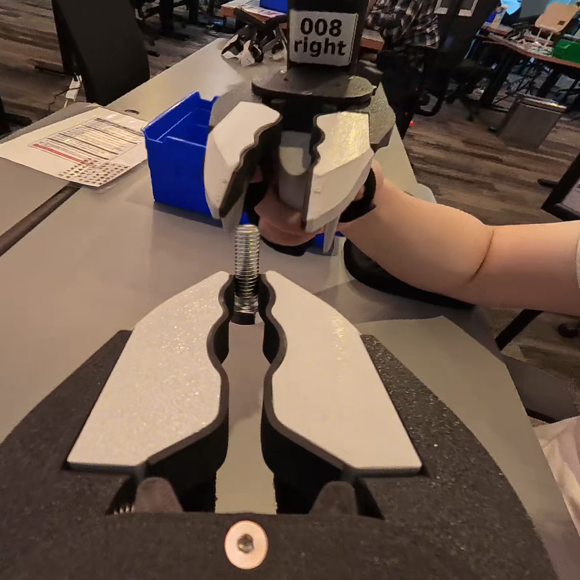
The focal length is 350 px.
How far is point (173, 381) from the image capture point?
0.077 meters

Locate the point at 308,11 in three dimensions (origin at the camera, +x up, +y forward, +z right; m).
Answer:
(0.156, 0.206, 0.009)

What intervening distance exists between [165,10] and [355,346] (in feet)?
18.386

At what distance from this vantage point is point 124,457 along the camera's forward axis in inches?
2.37

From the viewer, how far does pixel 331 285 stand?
1.514ft

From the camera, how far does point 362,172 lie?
159 mm

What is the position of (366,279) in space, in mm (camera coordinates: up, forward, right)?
(11, 476, 95)

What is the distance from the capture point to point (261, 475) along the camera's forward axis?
26.7 cm

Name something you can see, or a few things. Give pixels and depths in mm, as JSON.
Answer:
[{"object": "table", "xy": [12, 314], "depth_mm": 307}]

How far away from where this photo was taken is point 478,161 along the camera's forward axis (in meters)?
3.287

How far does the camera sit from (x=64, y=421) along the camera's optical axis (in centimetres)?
6.5

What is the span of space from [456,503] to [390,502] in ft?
0.036

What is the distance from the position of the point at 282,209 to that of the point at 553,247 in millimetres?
310

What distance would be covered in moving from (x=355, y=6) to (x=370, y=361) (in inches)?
8.11

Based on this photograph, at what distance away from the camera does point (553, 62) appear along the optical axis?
12.267 ft
